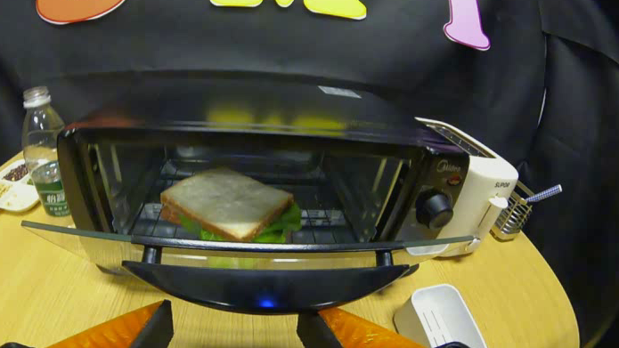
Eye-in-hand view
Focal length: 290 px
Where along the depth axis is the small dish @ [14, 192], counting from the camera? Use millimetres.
272 millimetres.
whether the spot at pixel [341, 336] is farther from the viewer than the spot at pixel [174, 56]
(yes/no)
No.
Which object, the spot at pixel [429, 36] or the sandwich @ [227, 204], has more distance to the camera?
The spot at pixel [429, 36].
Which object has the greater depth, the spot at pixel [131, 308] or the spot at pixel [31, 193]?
The spot at pixel [31, 193].
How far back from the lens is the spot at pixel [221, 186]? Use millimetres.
293 millimetres.
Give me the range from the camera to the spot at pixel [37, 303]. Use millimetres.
165 millimetres.
